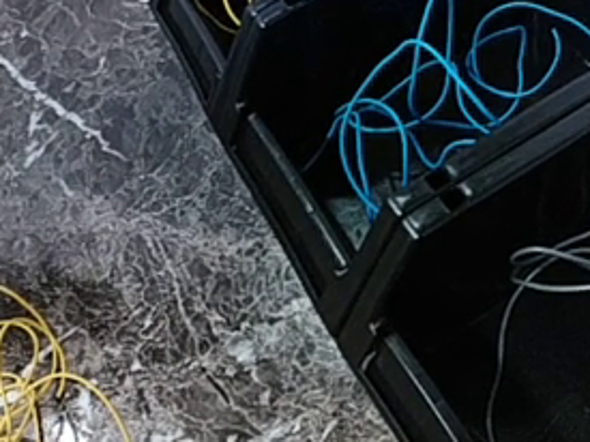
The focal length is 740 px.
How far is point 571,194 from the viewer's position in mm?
244

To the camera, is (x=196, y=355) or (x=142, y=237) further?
(x=142, y=237)

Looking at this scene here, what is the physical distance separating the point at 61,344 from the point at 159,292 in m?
0.057

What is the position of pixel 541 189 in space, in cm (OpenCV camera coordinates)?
(8.1, -1.0, 23.1)

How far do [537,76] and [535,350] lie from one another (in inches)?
5.36

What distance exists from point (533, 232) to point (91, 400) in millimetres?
206

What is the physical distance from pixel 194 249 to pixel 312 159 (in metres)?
0.070

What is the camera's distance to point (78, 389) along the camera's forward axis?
0.326m

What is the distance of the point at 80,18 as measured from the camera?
476 millimetres

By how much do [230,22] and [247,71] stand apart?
0.109m

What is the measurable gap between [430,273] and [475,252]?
18mm

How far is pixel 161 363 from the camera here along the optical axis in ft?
1.046

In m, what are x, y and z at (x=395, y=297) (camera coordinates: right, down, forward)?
(0.033, 0.025, 0.238)

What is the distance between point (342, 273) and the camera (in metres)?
0.258

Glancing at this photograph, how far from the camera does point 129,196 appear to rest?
37.6cm

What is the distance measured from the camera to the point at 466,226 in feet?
0.746

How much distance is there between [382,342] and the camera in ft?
0.797

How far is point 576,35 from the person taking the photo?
1.002 feet

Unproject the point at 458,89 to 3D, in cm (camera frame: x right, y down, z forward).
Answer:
(7.3, -6.0, 32.2)
